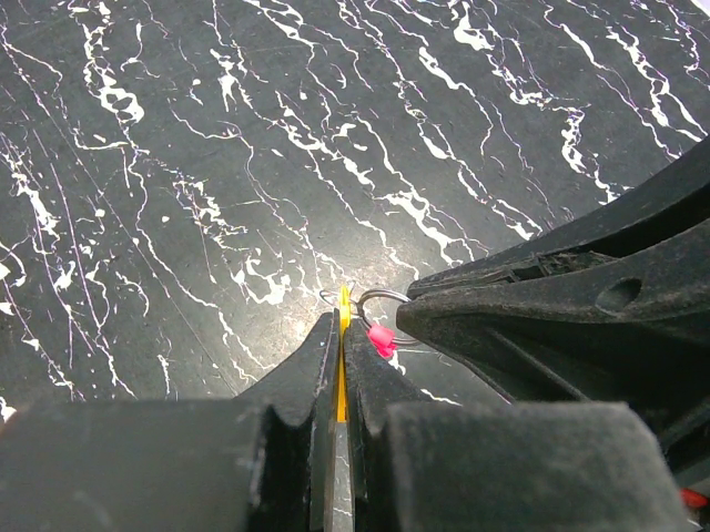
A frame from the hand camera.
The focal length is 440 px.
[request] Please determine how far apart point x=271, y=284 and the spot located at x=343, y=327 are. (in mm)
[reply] 204 mm
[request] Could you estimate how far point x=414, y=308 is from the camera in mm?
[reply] 145 mm
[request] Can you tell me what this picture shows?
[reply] Two black grippers meet over a dark surface with white marble-like veins, around a small metal ring with yellow and pink pieces on it.
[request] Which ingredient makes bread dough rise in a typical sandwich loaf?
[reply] Yeast
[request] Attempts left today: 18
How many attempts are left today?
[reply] 18 attempts
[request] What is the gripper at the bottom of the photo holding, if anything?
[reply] It is holding a thin yellow piece attached to a metal ring.
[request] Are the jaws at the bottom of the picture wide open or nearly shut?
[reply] They are nearly shut, with just a narrow gap between them.
